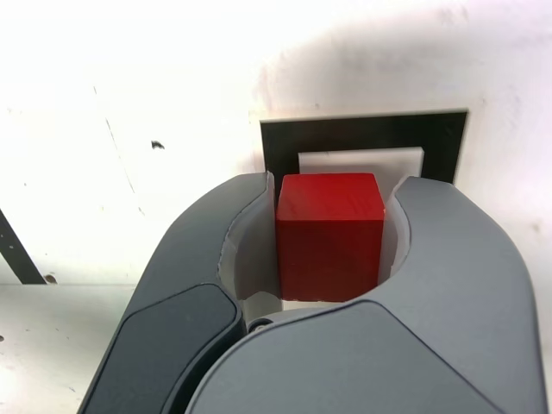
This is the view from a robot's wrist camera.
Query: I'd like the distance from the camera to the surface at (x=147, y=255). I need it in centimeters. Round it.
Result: 22 cm
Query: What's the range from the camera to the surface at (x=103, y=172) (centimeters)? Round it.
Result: 19 cm
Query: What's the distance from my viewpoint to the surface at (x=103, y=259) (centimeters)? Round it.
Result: 22 cm
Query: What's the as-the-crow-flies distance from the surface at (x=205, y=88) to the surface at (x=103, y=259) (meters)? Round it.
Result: 0.14 m
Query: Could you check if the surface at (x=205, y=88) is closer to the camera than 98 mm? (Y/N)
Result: N
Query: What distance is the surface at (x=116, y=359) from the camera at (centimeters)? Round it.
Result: 6 cm
